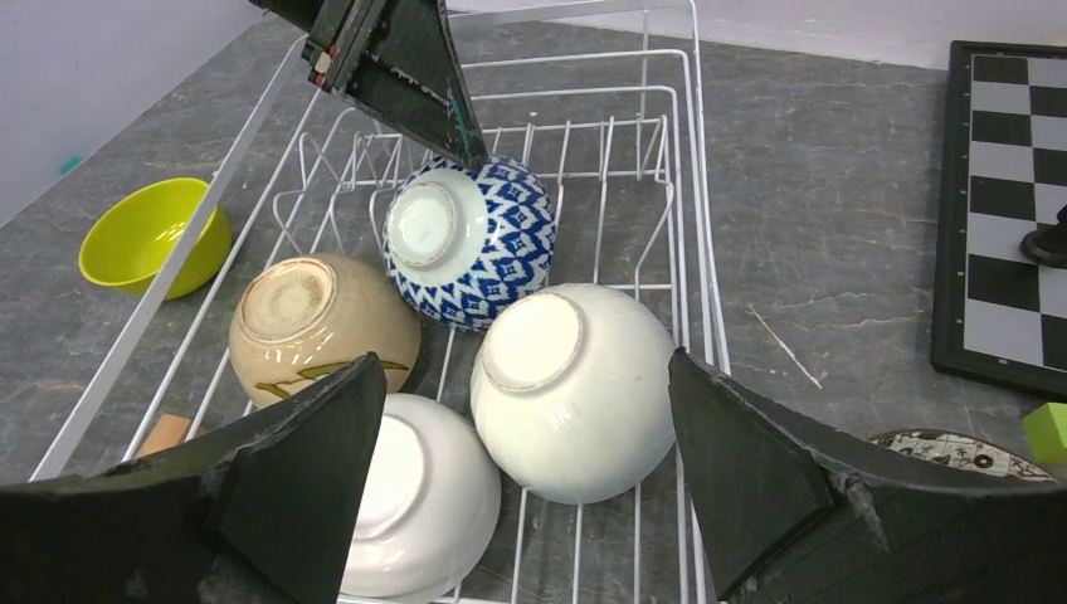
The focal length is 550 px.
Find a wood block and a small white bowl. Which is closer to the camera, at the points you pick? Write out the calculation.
Wood block: pixel (171, 428), depth ~ 35.3 cm
Small white bowl: pixel (568, 376), depth ~ 24.3 cm
Depths: 24.3 < 35.3
Closer to the camera: small white bowl
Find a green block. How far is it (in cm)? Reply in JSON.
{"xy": [1046, 422], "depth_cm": 27.7}
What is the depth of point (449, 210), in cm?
29.9
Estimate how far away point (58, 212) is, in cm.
55.2
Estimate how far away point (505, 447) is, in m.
0.26
